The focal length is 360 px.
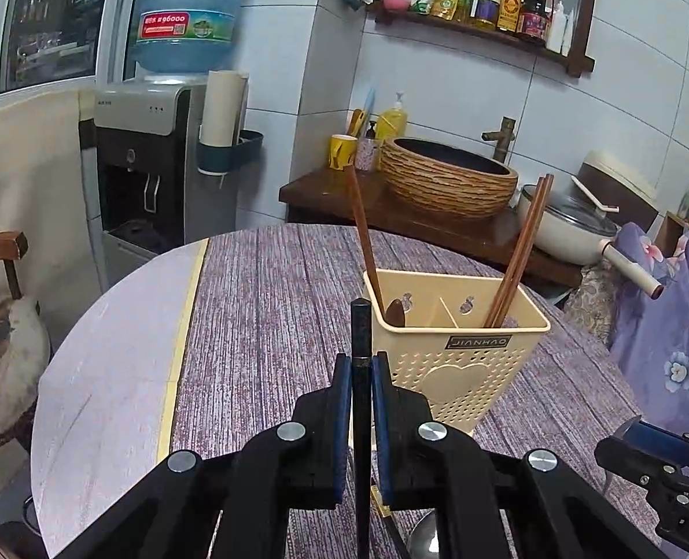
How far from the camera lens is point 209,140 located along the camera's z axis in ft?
2.27

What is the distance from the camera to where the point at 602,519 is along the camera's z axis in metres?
0.04

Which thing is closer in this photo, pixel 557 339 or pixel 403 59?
pixel 557 339

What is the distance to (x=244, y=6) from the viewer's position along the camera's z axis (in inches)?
28.05

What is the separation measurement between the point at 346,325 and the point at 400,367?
0.700 ft

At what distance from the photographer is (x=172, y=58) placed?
2.057ft

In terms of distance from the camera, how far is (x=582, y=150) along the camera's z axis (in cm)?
95.6

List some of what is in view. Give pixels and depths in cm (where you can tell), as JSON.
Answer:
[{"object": "round table", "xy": [95, 382], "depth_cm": 29.1}, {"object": "dark chopstick", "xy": [360, 336], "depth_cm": 11.0}, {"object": "cream utensil holder", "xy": [468, 365], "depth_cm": 24.6}, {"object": "brown wooden spoon", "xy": [364, 244]}]

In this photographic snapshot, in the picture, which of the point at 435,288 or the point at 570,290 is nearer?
the point at 435,288

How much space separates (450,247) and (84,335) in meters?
0.74

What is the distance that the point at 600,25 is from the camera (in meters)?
0.71

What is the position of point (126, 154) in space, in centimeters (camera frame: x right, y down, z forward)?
(-53.1, -29.7, 70.3)

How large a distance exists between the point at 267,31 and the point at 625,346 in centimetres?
118.8

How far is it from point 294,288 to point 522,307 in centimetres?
31.4

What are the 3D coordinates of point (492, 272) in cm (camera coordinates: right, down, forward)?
(28.6, -1.3, 64.5)

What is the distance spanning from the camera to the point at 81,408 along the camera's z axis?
26.2cm

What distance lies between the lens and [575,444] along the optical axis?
31.2 cm

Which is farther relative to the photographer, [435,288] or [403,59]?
[403,59]
